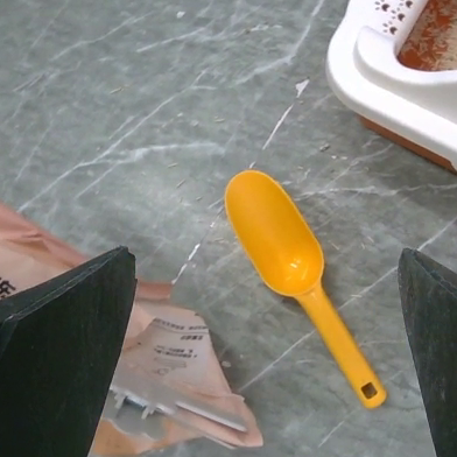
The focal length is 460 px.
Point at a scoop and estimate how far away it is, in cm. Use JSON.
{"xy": [279, 243], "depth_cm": 41.9}
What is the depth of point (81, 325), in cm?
10.9
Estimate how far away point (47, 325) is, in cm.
9.3
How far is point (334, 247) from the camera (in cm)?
44.3
